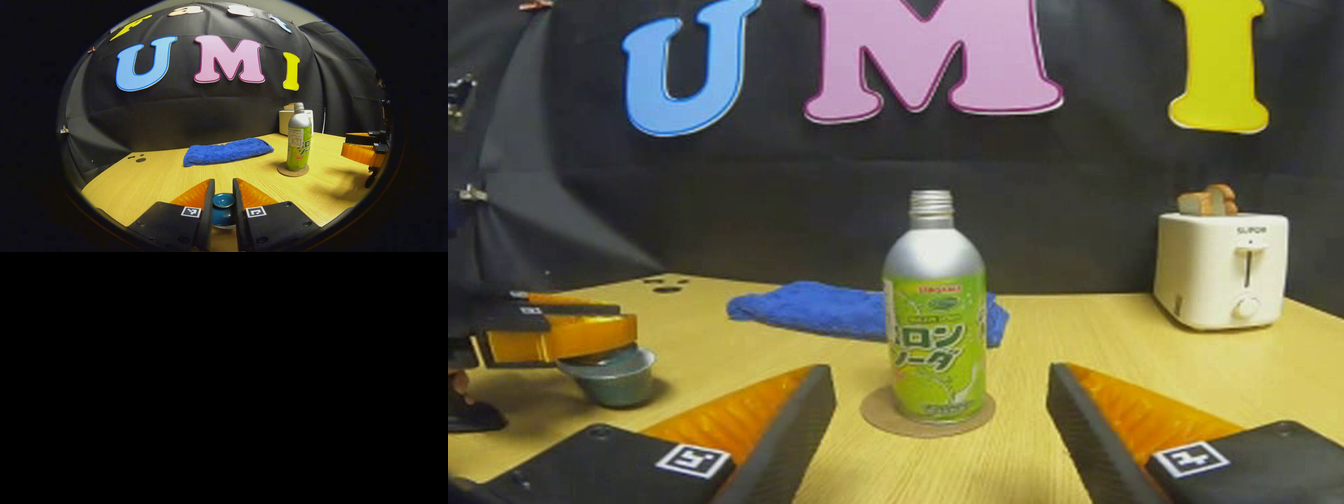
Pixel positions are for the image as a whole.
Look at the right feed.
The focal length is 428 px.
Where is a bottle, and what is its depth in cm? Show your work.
Position in the image: (937, 320)
Edges: (885, 311), (988, 303)
Apparent size = √((988 - 885)² + (311 - 303)²) = 103 px
True size ≈ 6.6 cm
Distance = focal length · true size / apparent size = 428 · 6.6 / 103 = 27.4 cm
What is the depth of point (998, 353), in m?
0.424
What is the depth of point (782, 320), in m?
0.500
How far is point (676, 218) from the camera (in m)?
0.689
